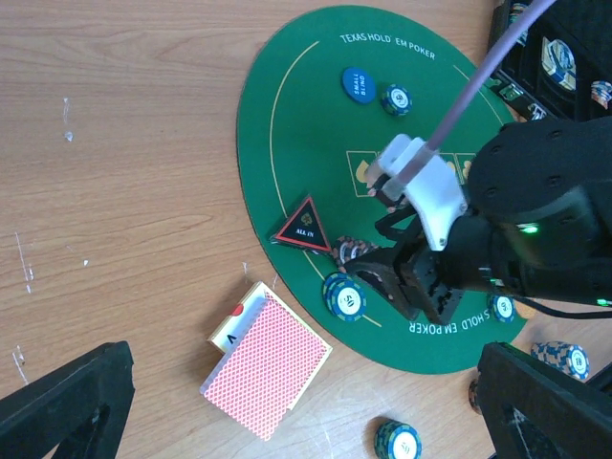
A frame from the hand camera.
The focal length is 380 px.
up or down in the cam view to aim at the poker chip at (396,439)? down
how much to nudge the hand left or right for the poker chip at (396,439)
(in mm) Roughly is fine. 85 right
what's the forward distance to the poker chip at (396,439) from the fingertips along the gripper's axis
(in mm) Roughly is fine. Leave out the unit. 160
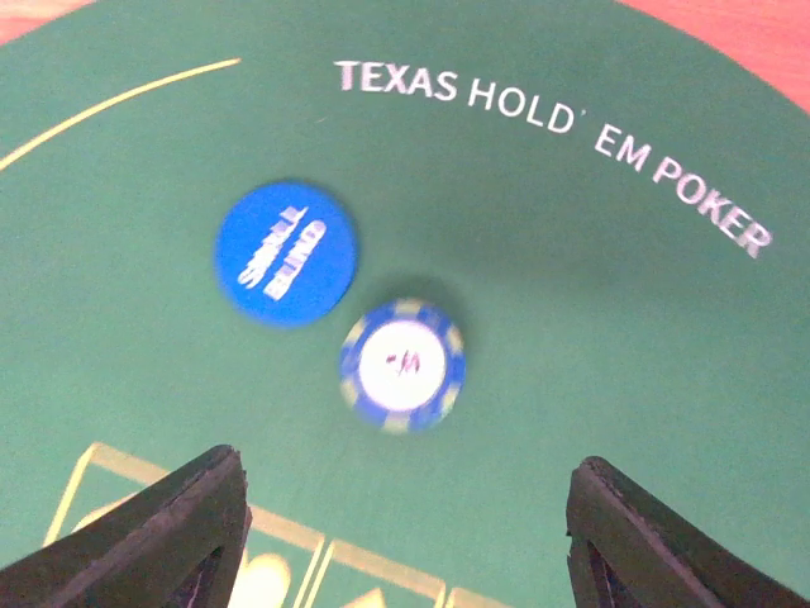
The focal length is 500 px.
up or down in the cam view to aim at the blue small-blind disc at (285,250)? up
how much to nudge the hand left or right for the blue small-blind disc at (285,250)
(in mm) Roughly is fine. 43 left
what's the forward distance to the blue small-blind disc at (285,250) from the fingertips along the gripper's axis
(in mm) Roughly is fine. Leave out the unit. 85
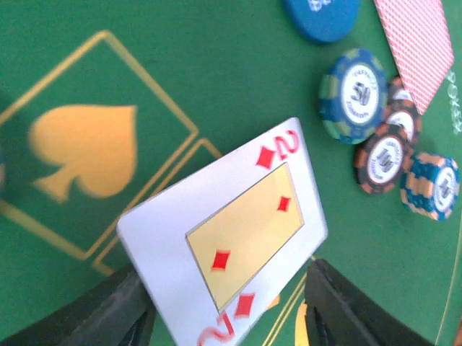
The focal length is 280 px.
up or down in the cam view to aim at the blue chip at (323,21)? up
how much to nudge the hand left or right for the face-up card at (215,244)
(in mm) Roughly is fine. 6 left
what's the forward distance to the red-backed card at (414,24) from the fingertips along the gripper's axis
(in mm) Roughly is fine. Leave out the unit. 116
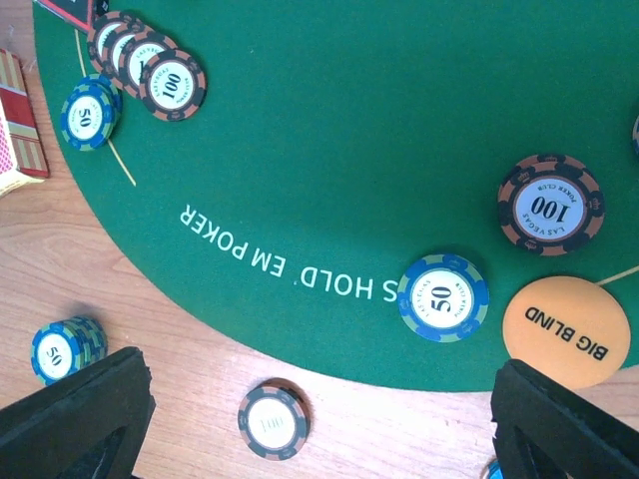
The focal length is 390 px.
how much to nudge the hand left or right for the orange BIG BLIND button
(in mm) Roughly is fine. 105 right
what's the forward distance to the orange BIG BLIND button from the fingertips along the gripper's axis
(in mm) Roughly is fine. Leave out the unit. 65
